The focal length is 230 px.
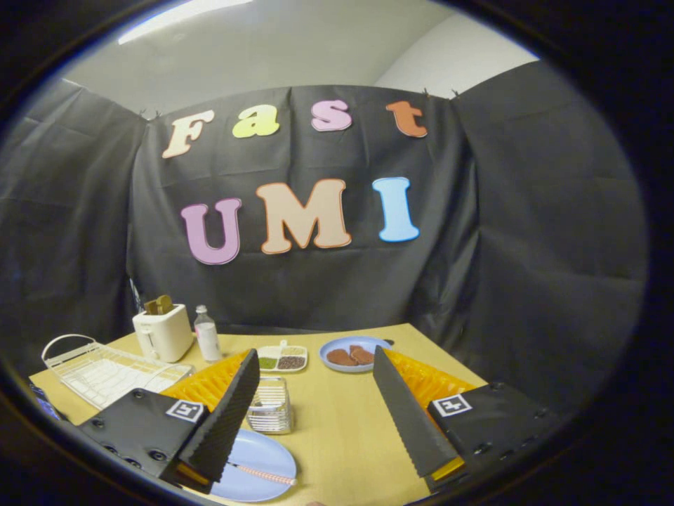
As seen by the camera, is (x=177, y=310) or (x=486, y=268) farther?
(x=486, y=268)

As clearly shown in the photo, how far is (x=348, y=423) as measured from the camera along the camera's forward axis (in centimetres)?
30.2

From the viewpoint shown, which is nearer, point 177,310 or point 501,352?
point 177,310

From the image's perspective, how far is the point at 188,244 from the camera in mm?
921

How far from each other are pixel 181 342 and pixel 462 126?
1641 mm

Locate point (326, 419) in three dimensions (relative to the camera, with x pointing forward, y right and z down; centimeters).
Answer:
(31.6, -1.1, 34.9)

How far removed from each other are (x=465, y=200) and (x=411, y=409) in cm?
104.9

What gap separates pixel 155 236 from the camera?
0.88 metres

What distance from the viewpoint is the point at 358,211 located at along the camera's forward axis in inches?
37.58

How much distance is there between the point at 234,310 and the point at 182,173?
832mm

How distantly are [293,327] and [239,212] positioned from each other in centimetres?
63.0

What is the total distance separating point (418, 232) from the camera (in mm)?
932

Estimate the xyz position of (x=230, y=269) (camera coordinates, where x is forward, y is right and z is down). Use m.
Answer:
(0.938, -0.468, 0.081)

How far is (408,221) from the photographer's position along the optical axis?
3.047 feet

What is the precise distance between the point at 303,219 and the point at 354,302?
449 millimetres

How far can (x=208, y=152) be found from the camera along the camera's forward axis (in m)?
0.92

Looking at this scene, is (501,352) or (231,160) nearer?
(501,352)

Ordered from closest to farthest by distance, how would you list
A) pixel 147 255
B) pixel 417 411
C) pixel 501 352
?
pixel 417 411 → pixel 501 352 → pixel 147 255

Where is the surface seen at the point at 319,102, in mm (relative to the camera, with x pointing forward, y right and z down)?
(962, -69, -914)

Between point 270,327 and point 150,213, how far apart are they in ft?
2.99

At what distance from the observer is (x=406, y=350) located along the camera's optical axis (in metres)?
0.59

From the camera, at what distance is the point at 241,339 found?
701 mm

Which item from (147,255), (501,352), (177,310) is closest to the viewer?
(177,310)
